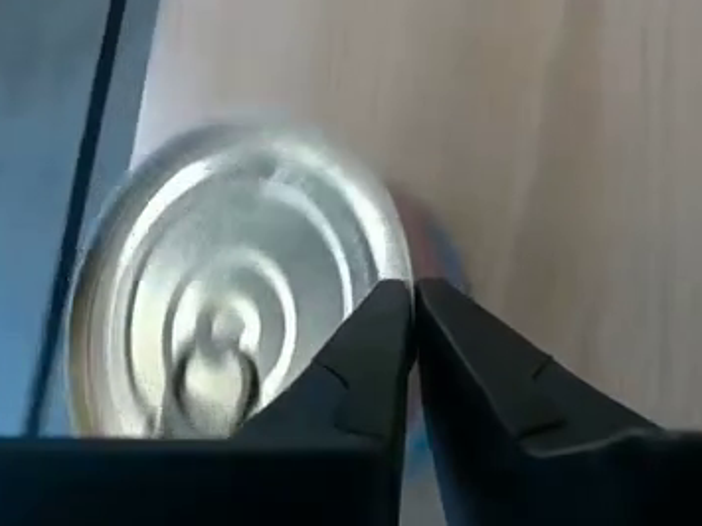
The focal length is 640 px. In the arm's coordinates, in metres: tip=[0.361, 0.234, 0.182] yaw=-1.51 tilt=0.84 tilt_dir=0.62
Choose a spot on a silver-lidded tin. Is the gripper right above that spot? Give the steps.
Silver-lidded tin: pixel (250, 240)
Spot straight below the gripper: (498, 336)
Gap right in the image ≈ -0.041 m
Gap up in the image ≈ 0.019 m
Image right, in the arm's axes = (cos(yaw), sin(yaw)) = (cos(-1.51), sin(-1.51)) = (0.061, -0.998)
Image up, in the arm's axes = (-sin(yaw), cos(yaw)) = (0.998, 0.061)
Move = gap right × image right + gap up × image up = -0.041 × (0.061, -0.998) + 0.019 × (0.998, 0.061) = (0.016, 0.042) m
Goal = tip + move = (0.361, 0.234) + (0.016, 0.042) = (0.377, 0.276) m
Length of the move = √(0.016² + 0.042²) = 0.045 m
Lined up (within 0.02 m)? 0.045 ≥ 0.02, so no
